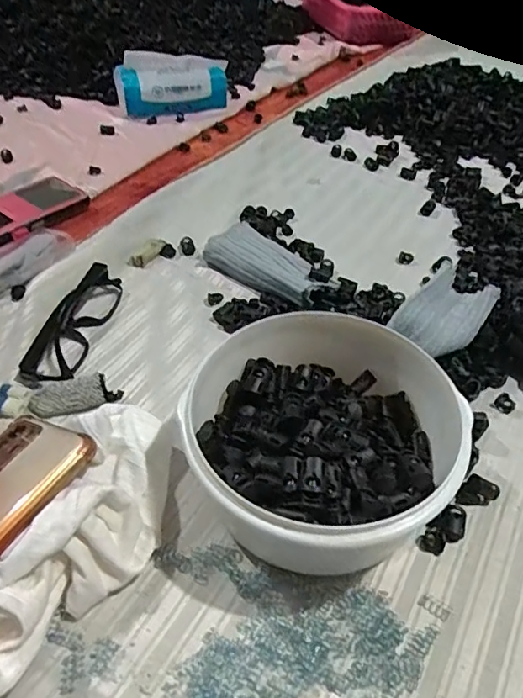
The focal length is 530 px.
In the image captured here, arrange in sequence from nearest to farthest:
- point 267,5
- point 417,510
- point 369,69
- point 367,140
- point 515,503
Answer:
1. point 417,510
2. point 515,503
3. point 367,140
4. point 369,69
5. point 267,5

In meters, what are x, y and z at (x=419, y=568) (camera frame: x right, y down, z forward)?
(0.094, 0.130, 0.313)

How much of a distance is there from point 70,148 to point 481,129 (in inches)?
22.77

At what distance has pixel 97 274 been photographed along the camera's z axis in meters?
0.49

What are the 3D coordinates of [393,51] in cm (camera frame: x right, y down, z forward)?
(27.1, -61.1, 108.2)

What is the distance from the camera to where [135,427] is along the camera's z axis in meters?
0.35

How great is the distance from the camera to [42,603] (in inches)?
10.76

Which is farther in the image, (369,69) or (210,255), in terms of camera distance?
(369,69)

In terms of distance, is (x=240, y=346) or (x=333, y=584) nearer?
(x=333, y=584)

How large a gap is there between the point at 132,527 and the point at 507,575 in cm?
22.3

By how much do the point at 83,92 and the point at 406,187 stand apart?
61.1 cm

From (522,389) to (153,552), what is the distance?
0.992ft

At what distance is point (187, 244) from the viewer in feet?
1.78

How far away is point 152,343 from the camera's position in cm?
44.8

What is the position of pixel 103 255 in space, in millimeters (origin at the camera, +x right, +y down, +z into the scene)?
(-155, -92, 514)

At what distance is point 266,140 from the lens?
2.494 ft

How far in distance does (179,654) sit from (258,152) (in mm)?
625

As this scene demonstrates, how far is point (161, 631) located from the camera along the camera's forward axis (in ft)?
0.94

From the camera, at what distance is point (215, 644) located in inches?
11.06

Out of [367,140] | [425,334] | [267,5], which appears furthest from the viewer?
[267,5]

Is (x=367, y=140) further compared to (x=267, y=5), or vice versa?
(x=267, y=5)

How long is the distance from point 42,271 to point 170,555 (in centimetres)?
31.2

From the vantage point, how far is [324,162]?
27.83 inches
